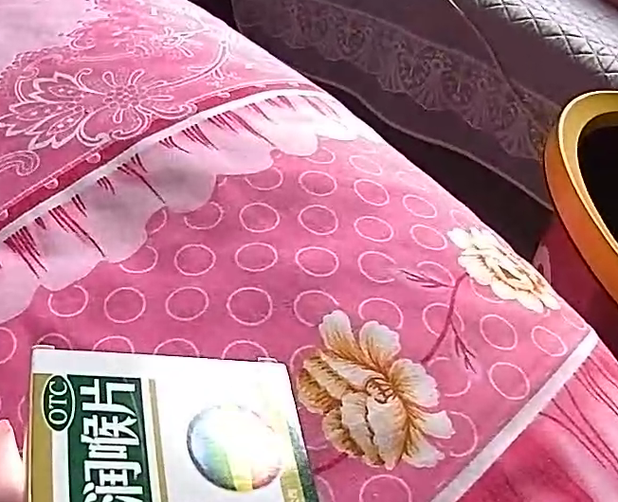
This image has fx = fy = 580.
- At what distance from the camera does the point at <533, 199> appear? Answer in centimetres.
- 86.2 cm.
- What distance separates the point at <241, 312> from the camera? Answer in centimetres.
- 18.7 cm.
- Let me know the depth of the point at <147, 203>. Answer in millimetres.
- 222 mm.
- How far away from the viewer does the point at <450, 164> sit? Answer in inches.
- 37.6 in.
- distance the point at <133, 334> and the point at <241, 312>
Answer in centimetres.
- 3.6 cm.
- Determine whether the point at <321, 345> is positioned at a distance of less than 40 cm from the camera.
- Yes.
